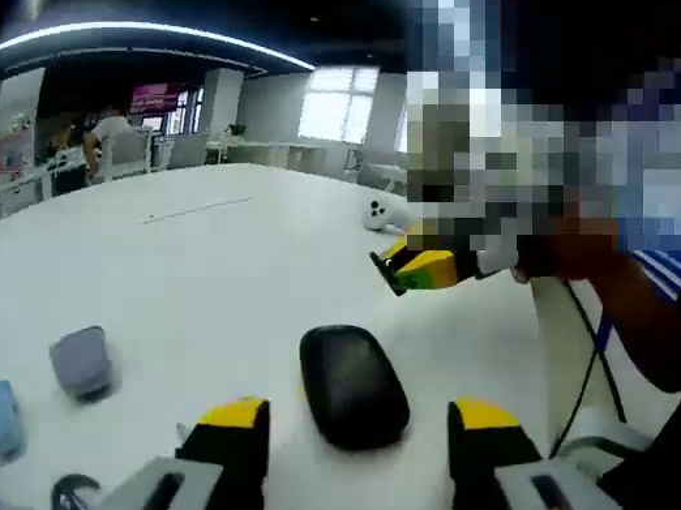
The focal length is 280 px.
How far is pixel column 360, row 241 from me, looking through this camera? The depth of pixel column 360, row 241 is 43.2 cm.
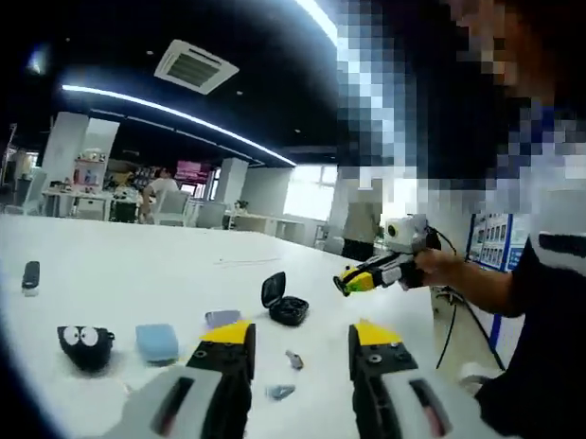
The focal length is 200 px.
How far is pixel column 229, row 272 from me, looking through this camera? The depth of pixel column 229, row 272 is 49.5 cm.
